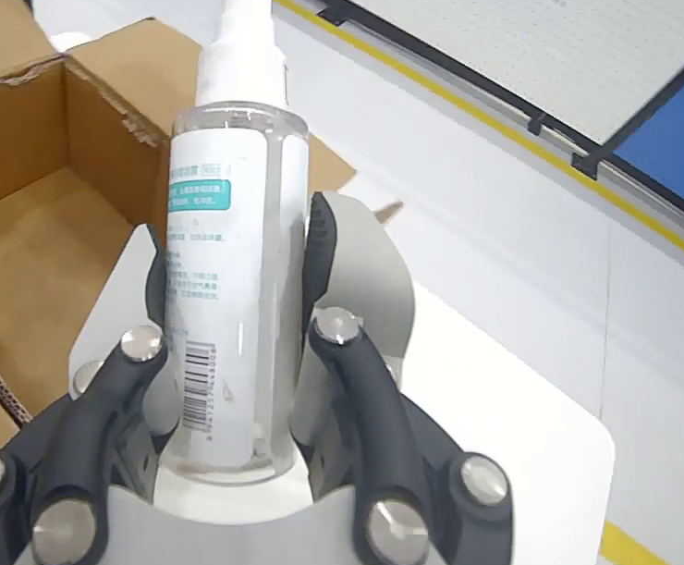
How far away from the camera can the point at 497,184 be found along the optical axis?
6.541ft

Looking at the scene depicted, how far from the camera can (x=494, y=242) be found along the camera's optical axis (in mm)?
1785

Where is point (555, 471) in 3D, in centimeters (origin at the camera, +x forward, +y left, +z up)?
(56.6, -22.6, -20.4)

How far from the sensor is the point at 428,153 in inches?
75.48

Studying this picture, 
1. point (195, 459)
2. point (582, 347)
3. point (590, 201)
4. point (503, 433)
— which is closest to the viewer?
point (195, 459)

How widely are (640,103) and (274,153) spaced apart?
250.8cm

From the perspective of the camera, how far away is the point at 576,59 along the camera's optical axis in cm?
206.3

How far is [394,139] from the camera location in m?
1.887

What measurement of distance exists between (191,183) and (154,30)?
46.2 centimetres

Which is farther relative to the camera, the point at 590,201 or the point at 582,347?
the point at 590,201

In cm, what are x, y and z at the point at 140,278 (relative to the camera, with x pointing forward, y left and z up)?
(10.1, 4.7, -0.1)

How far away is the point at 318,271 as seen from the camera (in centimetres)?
10.7

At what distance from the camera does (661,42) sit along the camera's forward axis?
74.77 inches

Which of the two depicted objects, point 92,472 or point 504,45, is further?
point 504,45

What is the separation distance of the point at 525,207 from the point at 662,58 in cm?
86.4

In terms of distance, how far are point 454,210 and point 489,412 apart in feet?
4.325

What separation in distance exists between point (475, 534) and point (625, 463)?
1.697m

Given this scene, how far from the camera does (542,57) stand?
2104mm

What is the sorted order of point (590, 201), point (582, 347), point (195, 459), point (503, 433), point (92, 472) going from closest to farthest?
1. point (92, 472)
2. point (195, 459)
3. point (503, 433)
4. point (582, 347)
5. point (590, 201)

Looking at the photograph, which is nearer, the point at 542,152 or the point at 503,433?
the point at 503,433

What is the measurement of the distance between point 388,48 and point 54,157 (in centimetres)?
217.6

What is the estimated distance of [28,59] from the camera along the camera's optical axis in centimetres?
36.2

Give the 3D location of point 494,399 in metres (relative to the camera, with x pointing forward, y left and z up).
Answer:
(0.580, -0.169, -0.135)
